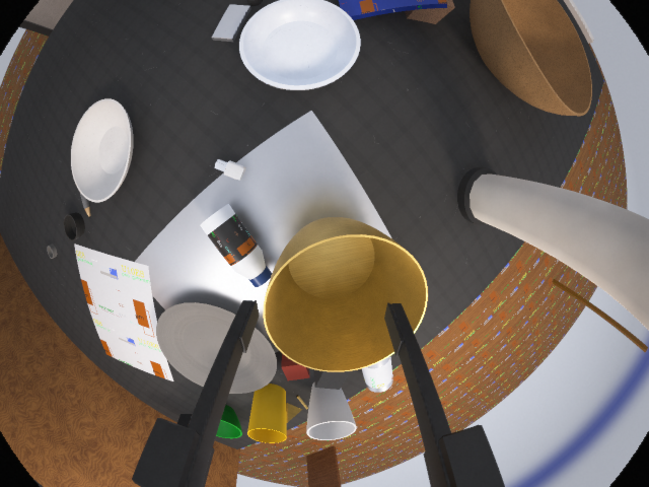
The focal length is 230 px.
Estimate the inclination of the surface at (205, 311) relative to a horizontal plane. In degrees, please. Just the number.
24

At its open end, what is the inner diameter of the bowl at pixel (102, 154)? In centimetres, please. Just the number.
14.2

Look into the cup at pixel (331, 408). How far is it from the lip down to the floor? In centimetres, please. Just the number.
10.2

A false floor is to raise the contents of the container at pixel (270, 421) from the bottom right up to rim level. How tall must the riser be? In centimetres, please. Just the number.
9.8

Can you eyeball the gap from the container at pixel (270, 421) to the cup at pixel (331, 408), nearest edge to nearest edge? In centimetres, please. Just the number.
3.9

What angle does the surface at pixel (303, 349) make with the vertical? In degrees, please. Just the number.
2

